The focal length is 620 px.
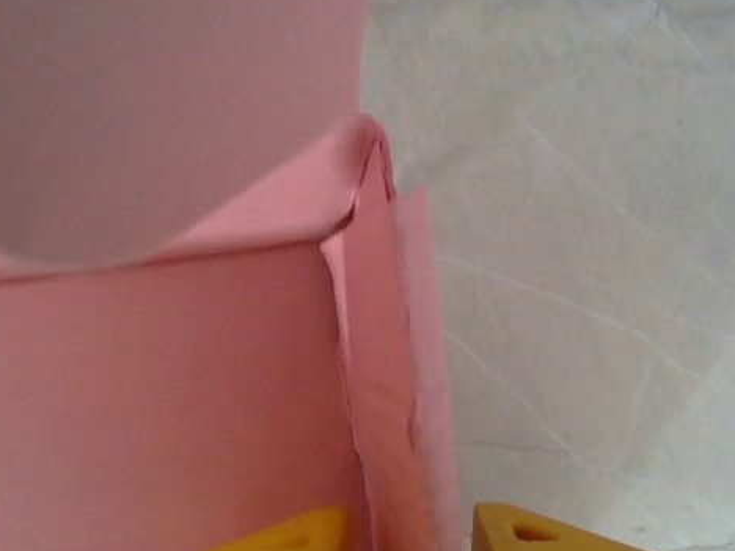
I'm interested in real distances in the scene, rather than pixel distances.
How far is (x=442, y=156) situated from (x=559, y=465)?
2.41 inches

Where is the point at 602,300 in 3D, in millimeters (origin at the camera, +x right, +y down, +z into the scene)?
(44, 5, 114)

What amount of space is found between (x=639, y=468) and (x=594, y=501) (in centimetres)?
1.1

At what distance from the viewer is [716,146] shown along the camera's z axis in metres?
0.118

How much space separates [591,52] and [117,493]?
0.364 ft

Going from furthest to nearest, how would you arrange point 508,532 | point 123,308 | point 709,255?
1. point 709,255
2. point 123,308
3. point 508,532

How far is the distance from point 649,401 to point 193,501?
0.280 ft

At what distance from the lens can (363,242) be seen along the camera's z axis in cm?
9.4

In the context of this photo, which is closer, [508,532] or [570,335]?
[508,532]

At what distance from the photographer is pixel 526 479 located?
111 mm

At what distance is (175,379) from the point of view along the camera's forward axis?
9.8 centimetres

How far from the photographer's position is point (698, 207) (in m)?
0.117

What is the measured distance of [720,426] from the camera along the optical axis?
11.9 centimetres

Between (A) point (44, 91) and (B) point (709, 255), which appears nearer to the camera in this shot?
(A) point (44, 91)

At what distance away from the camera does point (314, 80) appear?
0.102 meters

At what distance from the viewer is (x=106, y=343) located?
0.318 ft

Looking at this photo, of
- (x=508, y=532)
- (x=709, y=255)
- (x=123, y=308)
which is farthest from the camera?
(x=709, y=255)

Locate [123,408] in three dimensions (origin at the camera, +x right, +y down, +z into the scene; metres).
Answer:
(-0.038, 0.021, 0.097)

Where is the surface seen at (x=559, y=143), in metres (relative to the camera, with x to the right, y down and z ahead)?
(0.035, -0.024, 0.112)

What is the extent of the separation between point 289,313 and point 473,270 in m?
0.033

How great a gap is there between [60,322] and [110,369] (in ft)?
0.034

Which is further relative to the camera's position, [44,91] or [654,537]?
[654,537]

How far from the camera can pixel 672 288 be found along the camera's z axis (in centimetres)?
11.6
